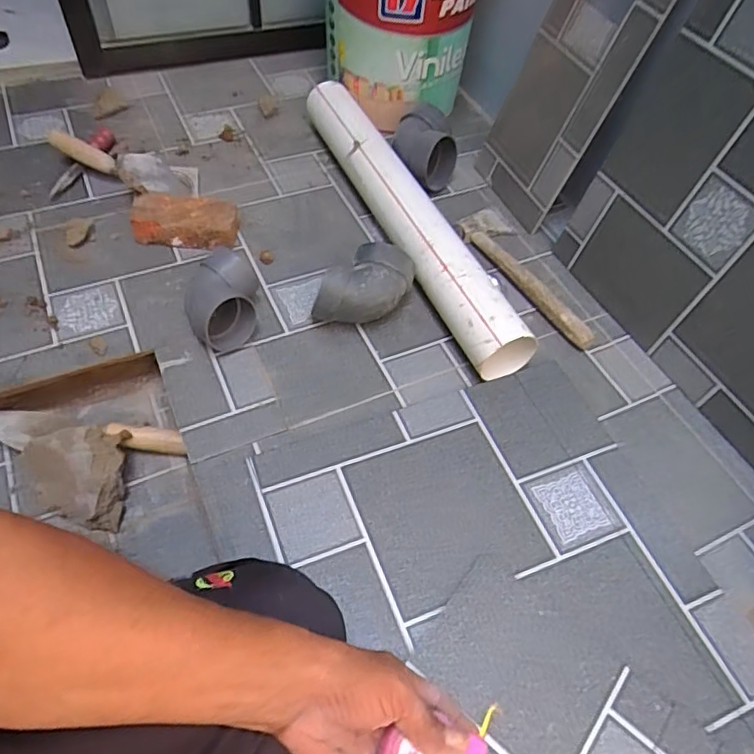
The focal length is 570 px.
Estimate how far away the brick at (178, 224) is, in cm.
90.6
